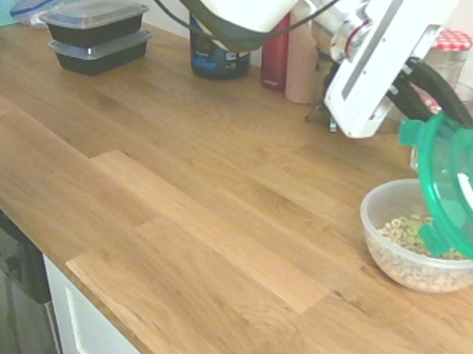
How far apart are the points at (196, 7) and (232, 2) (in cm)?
5.0
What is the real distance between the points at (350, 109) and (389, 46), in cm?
9.1
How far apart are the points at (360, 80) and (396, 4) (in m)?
0.094
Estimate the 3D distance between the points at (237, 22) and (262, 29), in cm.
3.3
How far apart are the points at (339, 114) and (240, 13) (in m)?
0.173
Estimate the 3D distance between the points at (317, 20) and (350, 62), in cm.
6.3
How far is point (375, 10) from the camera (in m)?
0.618
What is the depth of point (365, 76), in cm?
64.4
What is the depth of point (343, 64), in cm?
67.0
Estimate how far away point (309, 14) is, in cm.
67.5
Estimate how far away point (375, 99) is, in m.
0.636
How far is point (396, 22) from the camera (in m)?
0.600
